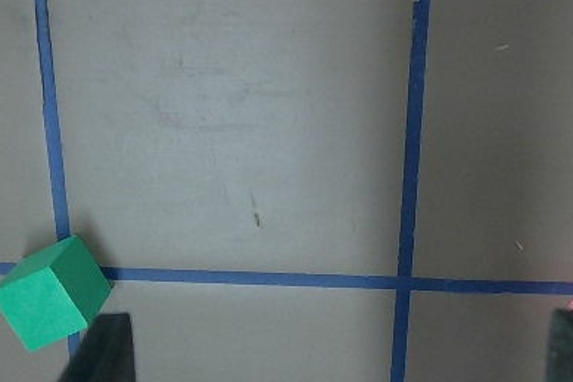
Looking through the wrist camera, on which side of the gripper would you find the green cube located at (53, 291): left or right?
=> Left
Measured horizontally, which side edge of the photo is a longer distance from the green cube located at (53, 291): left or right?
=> Right
